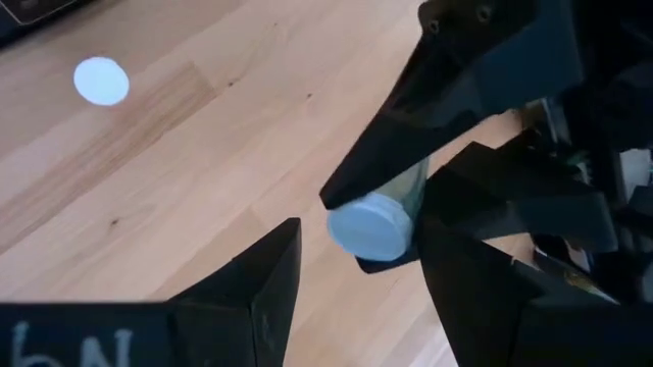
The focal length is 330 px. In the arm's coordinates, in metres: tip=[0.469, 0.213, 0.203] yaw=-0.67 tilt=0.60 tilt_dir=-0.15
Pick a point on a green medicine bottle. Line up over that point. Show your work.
Green medicine bottle: pixel (383, 216)
Going straight down, the gripper lands at: (359, 238)
Gap right in the image: about 0.002 m
Gap up in the image: about 0.009 m
Image right, in the arm's axes = (cos(yaw), sin(yaw)) = (cos(-0.67), sin(-0.67)) = (0.784, -0.621)
Image up, in the arm's axes = (-sin(yaw), cos(yaw)) = (0.621, 0.784)
Move = gap right * image right + gap up * image up = 0.002 * (0.784, -0.621) + 0.009 * (0.621, 0.784) = (0.007, 0.006) m
Goal = tip + move = (0.469, 0.213) + (0.007, 0.006) = (0.476, 0.219) m
Length of the move = sqrt(0.007^2 + 0.006^2) = 0.009 m
Already lined up (within 0.02 m)? 0.009 < 0.02, so yes
